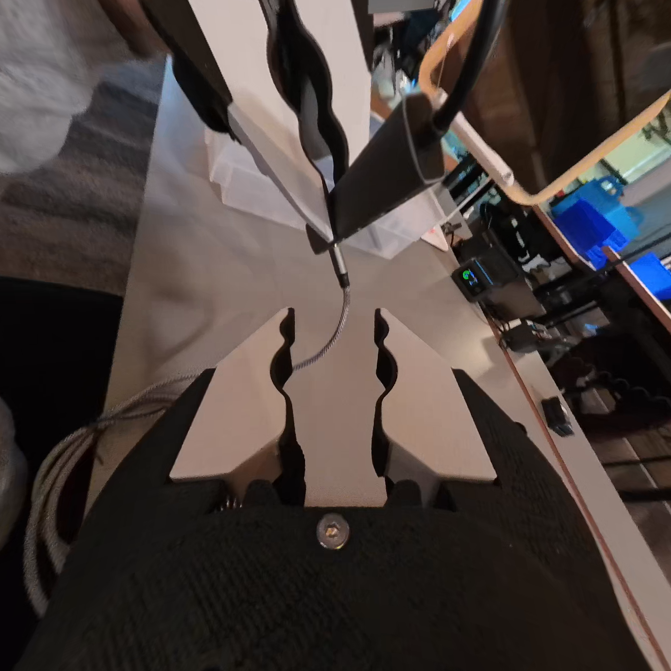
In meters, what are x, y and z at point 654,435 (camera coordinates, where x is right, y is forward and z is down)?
(3.074, 2.714, 0.962)

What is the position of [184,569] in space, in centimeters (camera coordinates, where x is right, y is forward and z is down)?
(-2.4, 4.5, 3.8)

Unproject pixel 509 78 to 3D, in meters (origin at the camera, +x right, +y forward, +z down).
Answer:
(0.292, 0.472, -0.431)

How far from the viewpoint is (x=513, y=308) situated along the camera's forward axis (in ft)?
2.058

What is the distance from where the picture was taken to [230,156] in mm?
259

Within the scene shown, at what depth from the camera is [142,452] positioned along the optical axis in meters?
0.068

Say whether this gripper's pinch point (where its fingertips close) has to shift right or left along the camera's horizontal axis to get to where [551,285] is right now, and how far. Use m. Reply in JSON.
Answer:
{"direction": "right", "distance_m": 1.407}

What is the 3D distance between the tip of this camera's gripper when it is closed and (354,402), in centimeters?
15.0

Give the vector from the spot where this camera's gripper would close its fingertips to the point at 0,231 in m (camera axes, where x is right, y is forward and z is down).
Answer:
(-0.916, 0.616, -0.272)

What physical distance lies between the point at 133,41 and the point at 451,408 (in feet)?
0.837

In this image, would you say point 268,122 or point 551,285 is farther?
point 551,285

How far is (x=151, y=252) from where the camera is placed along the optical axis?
236 millimetres

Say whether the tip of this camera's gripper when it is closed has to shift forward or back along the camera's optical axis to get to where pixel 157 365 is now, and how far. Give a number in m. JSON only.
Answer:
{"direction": "forward", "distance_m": 0.044}

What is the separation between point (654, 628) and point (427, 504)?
60.6cm

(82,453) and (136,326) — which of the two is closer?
(82,453)

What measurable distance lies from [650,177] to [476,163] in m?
2.347

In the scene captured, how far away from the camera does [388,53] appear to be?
715mm

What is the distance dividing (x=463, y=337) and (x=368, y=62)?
1.404 ft

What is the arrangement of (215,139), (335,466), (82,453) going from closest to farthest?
1. (82,453)
2. (335,466)
3. (215,139)

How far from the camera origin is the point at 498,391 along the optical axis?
1.484ft

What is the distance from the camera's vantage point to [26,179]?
0.872 metres

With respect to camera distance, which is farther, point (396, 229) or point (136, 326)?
point (396, 229)

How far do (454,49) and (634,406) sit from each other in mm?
2037

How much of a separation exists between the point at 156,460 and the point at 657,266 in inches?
88.41

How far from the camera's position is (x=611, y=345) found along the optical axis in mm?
1482

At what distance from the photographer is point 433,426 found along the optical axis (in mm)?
74

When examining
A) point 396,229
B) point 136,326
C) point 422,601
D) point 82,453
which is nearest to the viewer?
point 422,601
